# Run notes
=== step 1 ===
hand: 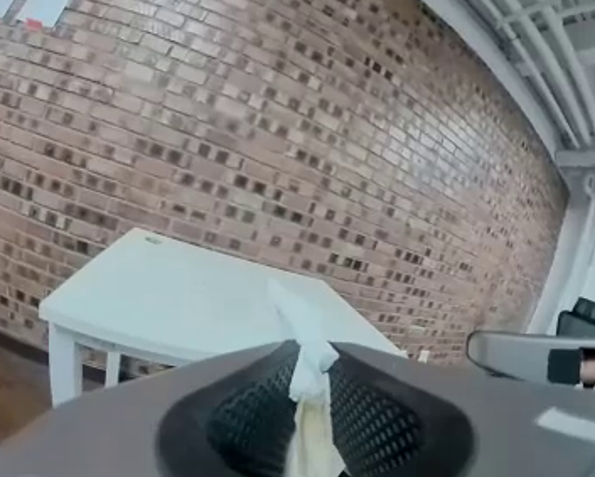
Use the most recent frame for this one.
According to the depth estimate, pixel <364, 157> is 1.08 m from the camera.
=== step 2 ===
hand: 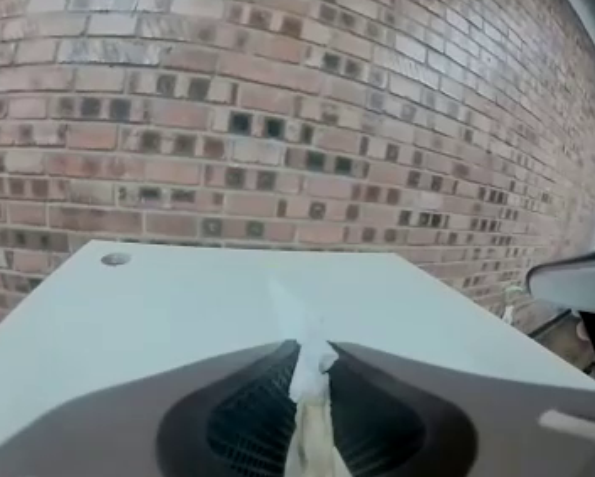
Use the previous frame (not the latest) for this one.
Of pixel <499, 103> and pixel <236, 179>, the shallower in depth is pixel <236, 179>.
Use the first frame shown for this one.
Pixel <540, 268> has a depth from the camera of 2.05 m.
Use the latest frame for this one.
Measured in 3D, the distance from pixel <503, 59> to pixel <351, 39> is 0.68 m.
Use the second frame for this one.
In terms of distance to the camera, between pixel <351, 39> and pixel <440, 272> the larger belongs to pixel <440, 272>.
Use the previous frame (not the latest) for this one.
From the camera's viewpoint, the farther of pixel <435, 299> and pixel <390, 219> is pixel <435, 299>.
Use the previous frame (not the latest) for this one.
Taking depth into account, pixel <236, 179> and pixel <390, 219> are 0.75 m apart.
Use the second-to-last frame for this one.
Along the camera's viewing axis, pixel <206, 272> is 0.73 m out.
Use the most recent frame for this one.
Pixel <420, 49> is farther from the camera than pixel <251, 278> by 0.09 m.
